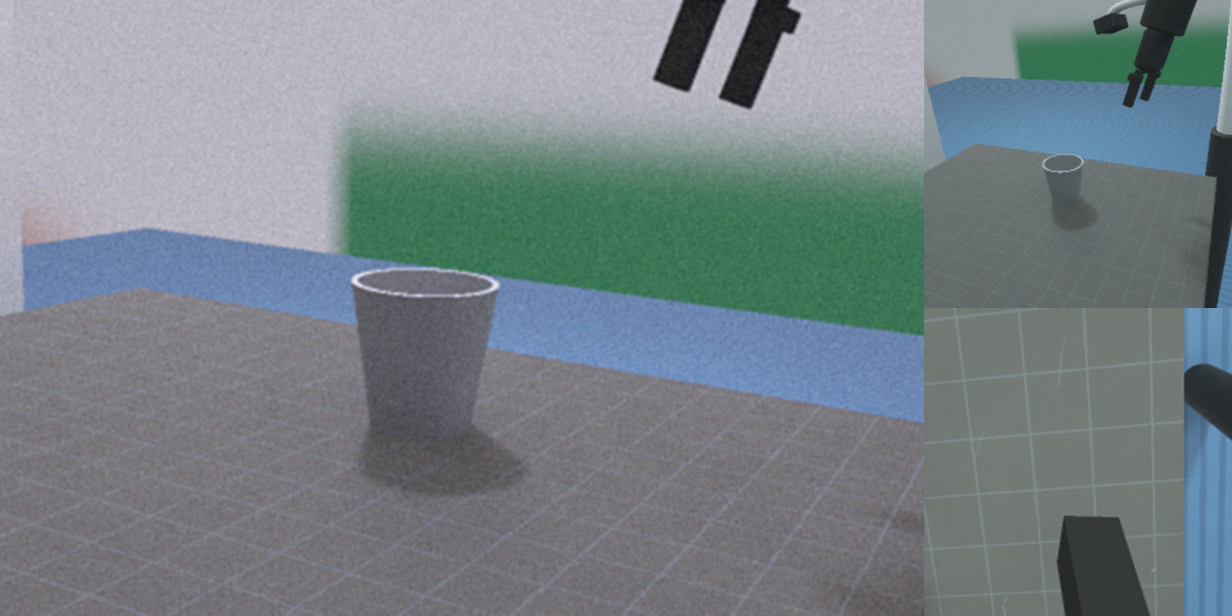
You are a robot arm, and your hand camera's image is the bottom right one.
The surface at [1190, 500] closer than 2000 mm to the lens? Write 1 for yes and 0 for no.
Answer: 1
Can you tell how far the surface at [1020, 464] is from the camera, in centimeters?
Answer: The depth of the surface at [1020, 464] is 30.2 cm.
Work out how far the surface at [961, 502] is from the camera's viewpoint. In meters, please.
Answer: Along the camera's viewing axis, the surface at [961, 502] is 0.307 m out.
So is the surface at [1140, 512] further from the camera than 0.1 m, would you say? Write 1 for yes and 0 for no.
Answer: 1
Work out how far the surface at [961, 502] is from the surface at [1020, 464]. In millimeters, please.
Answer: As the crow flies, the surface at [961, 502] to the surface at [1020, 464] is 42 mm.
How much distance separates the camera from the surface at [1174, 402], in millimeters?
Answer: Looking through the camera, the surface at [1174, 402] is about 297 mm away.
